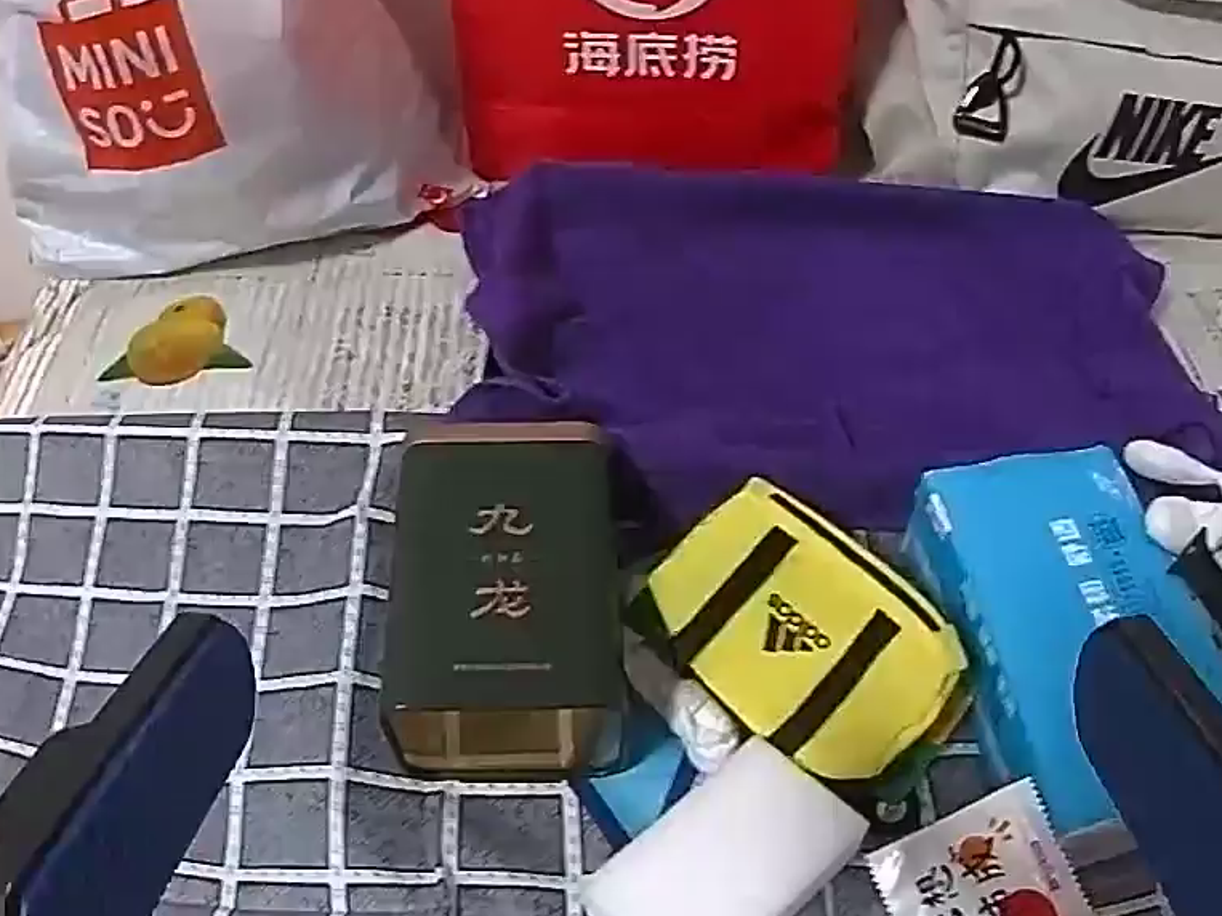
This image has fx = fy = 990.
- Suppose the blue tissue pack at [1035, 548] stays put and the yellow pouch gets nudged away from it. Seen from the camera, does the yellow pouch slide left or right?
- Left.
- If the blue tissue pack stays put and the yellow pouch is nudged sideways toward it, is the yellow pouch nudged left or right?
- Right.
